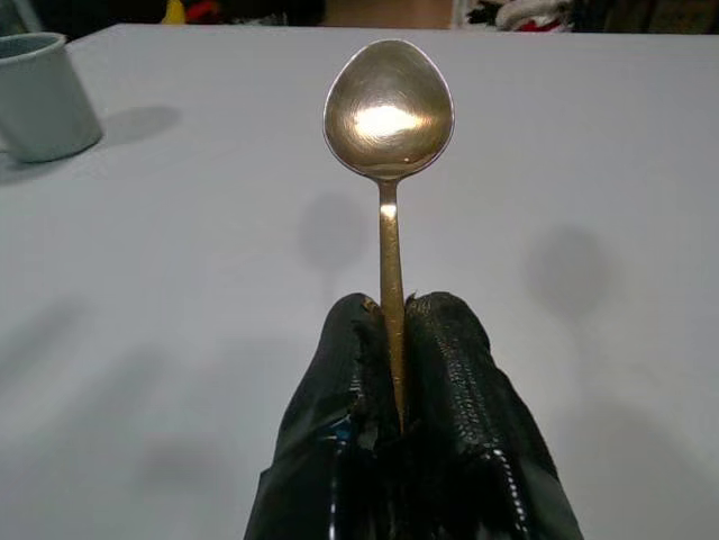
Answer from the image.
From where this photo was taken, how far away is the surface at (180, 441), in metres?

About 0.180 m.

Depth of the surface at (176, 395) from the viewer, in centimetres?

About 19.7 cm.

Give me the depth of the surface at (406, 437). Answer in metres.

About 0.071 m.

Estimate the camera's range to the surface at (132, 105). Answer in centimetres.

About 44.3 cm.

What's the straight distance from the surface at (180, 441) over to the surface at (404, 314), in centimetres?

About 13.1 cm.

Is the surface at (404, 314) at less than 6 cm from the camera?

No.

